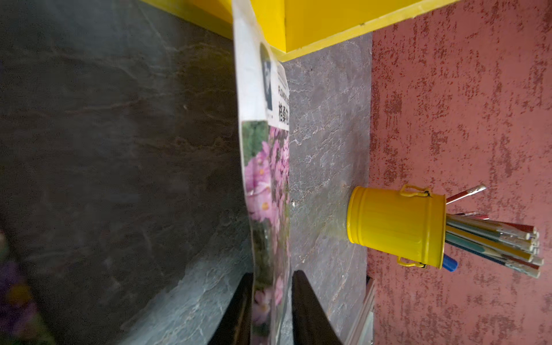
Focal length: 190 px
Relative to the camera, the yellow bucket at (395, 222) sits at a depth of 0.262 m.
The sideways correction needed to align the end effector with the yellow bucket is 0.165 m right.
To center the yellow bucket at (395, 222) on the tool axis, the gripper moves 0.165 m right and 0.088 m down.
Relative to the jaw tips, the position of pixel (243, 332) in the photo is lower.
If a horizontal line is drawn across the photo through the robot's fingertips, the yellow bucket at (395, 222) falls above it.
